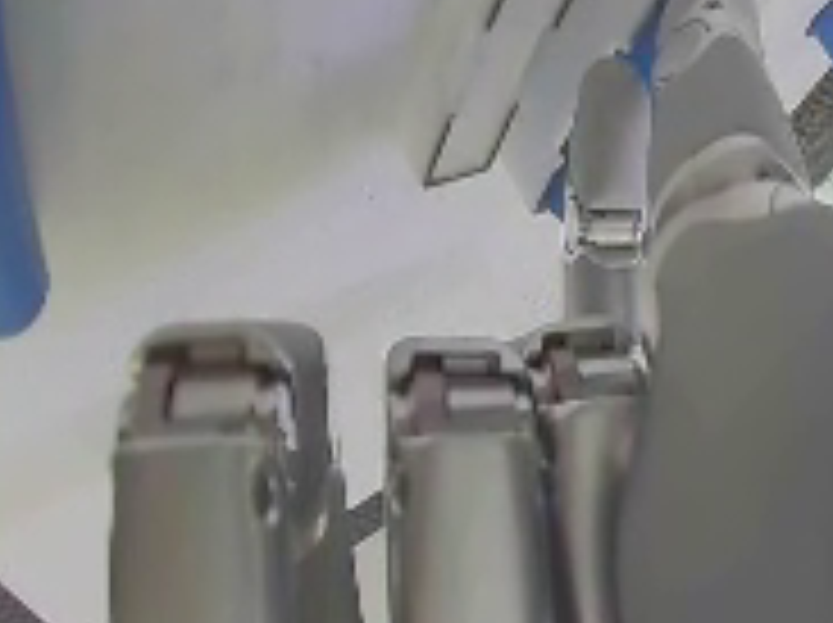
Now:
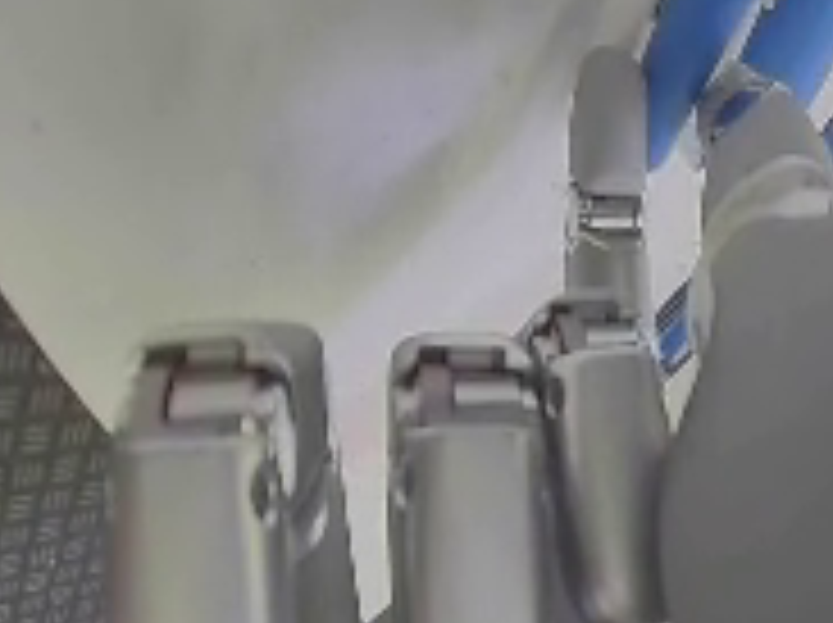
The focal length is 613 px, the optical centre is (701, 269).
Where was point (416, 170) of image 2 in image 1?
[218, 139]
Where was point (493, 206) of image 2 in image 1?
[307, 203]
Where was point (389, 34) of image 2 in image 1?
out of view
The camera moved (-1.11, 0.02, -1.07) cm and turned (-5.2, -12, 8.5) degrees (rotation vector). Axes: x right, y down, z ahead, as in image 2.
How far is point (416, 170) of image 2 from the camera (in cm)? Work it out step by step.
Same point in image 1: (218, 139)
Lens distortion: too large to triangulate
Estimated depth ≈ 11.0 cm
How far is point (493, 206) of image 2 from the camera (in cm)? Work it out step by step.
Same point in image 1: (307, 203)
Lens distortion: too large to triangulate
Estimated depth ≈ 14.0 cm
